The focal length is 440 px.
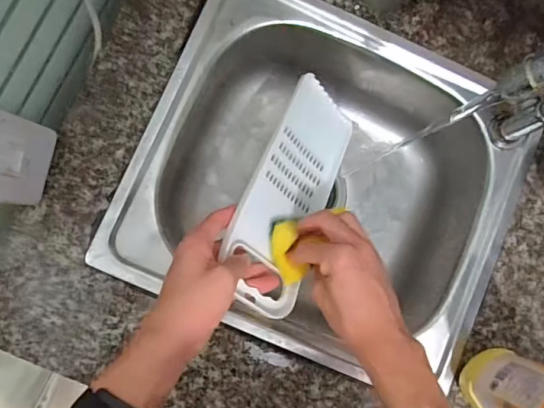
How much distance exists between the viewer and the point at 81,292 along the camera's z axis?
1.475ft

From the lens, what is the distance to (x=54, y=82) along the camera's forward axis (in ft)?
1.56

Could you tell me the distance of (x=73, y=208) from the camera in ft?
1.49

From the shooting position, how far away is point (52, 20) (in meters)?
0.42

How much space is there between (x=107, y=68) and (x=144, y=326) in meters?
0.29

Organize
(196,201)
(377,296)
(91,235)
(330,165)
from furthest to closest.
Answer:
(196,201) > (330,165) > (91,235) > (377,296)

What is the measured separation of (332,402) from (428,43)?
16.15 inches

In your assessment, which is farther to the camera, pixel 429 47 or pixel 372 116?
pixel 372 116

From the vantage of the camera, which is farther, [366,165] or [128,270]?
[366,165]

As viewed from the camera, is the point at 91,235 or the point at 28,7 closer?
the point at 28,7

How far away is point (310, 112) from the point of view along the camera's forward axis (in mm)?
494

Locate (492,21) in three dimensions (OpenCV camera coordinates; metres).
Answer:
(0.255, -0.210, 0.516)

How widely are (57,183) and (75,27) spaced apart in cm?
16.7

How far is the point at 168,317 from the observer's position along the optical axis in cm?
32.8

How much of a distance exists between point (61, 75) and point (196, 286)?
30.6 cm

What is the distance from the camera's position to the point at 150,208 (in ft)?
1.52

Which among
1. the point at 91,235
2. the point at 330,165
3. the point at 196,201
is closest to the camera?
the point at 91,235

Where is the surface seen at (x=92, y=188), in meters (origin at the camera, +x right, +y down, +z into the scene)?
(-0.186, -0.016, 0.459)

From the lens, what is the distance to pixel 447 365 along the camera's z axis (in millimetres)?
478

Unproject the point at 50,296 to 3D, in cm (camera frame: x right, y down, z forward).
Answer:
(-22.4, 9.4, 44.7)

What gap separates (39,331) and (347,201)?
405 millimetres

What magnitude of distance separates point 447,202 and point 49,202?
18.52 inches

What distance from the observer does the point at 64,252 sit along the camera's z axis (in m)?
0.45
